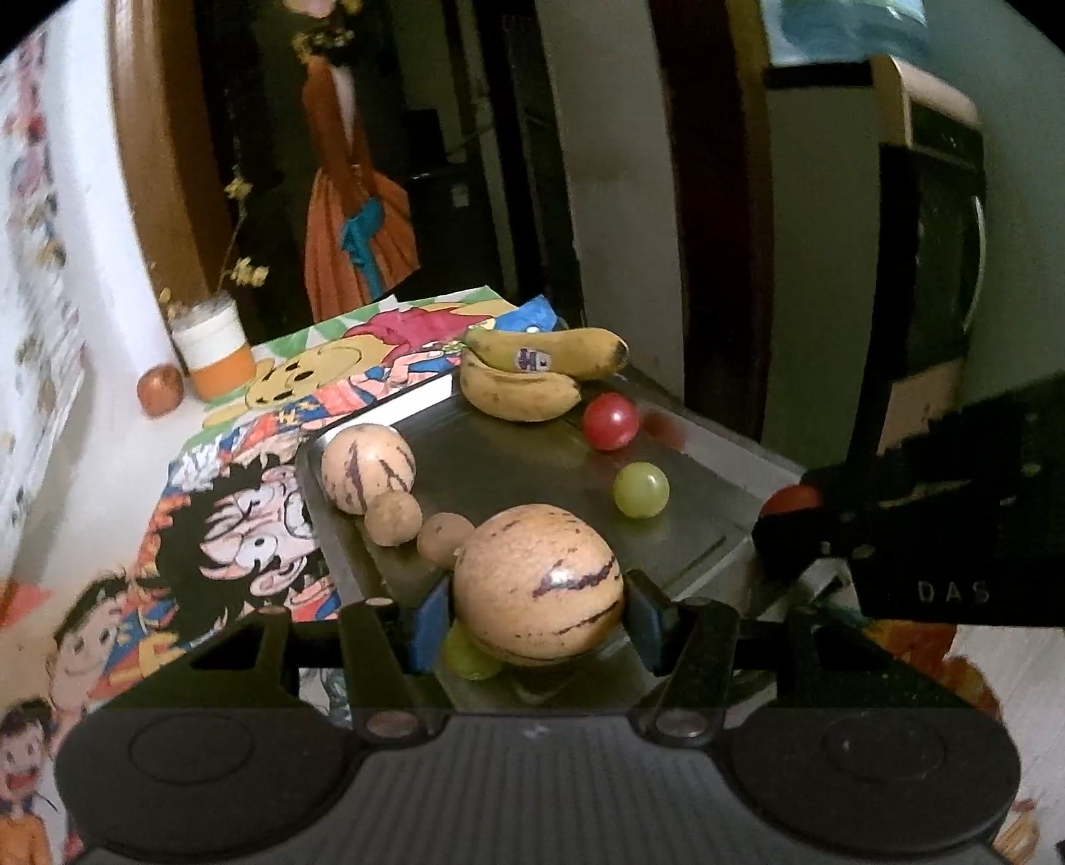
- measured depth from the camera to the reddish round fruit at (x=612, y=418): 11 inches.
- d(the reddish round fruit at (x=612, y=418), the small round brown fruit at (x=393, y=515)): 5 inches.
